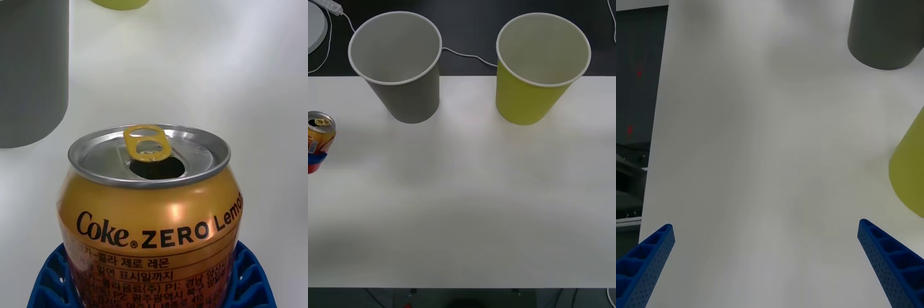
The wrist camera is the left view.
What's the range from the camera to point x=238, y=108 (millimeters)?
About 461mm
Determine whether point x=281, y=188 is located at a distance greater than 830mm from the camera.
No
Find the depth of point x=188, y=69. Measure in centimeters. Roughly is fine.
About 47cm
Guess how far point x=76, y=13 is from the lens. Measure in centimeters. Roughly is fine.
About 47cm
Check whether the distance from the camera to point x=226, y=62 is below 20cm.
No
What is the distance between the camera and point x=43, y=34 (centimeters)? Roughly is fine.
About 21cm
